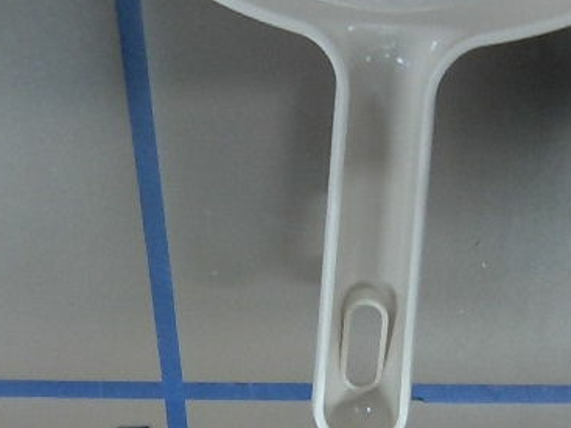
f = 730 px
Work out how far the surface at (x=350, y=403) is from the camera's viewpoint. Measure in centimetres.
Approximately 23.7 centimetres
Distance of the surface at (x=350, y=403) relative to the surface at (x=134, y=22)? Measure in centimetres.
Approximately 16.5 centimetres
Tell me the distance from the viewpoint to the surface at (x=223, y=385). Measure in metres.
Approximately 0.332 metres
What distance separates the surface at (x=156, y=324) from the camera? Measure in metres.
Approximately 0.325 metres
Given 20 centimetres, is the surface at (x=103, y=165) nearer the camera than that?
No
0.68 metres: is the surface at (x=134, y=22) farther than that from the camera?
No
